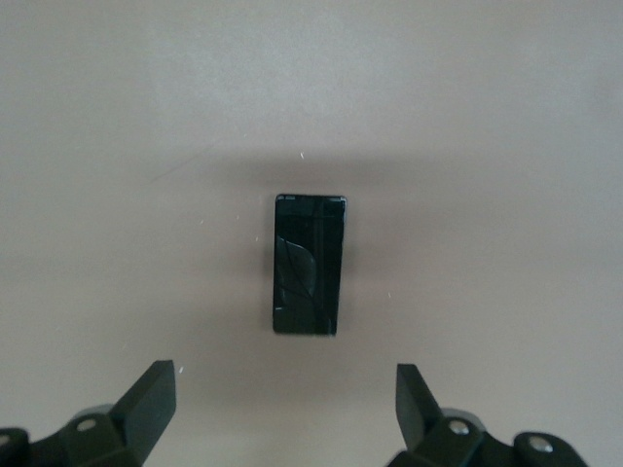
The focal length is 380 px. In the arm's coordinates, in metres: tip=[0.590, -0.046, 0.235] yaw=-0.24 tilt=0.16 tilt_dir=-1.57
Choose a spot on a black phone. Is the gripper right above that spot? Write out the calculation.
Black phone: pixel (308, 221)
Where the gripper would land: (292, 233)
Gap right in the picture ≈ 0.016 m
Gap up in the picture ≈ 0.013 m
Picture right, in the arm's axes = (cos(yaw), sin(yaw)) = (cos(-0.24), sin(-0.24)) = (0.971, -0.238)
Picture up, in the arm's axes = (-sin(yaw), cos(yaw)) = (0.238, 0.971)
Move = gap right * picture right + gap up * picture up = 0.016 * (0.971, -0.238) + 0.013 * (0.238, 0.971) = (0.019, 0.009) m
Target = tip + move = (0.590, -0.046) + (0.019, 0.009) = (0.609, -0.037) m
Length of the move = sqrt(0.019^2 + 0.009^2) = 0.021 m
Lined up (within 0.02 m)? 0.021 >= 0.02, so no
